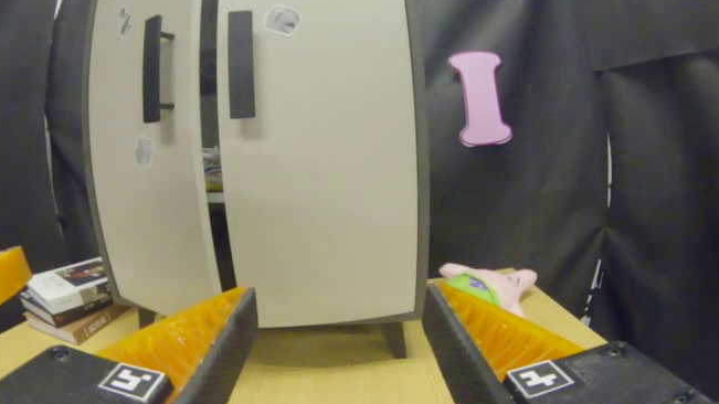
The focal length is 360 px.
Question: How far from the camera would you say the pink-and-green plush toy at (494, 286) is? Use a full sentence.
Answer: The distance from the camera to the pink-and-green plush toy at (494, 286) is 69.4cm.

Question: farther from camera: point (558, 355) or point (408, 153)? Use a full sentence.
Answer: Of point (558, 355) and point (408, 153), the camera is farther from point (408, 153).

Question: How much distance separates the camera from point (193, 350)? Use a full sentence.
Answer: The camera is separated from point (193, 350) by 9.7cm.

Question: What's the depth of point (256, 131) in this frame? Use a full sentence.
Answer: Measured from the camera, point (256, 131) is 38.9cm away.

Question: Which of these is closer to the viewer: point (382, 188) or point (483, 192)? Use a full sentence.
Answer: Between point (483, 192) and point (382, 188), the nearer to the camera turns out to be point (382, 188).

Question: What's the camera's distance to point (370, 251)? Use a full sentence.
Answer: Along the camera's viewing axis, point (370, 251) is 46.9cm out.

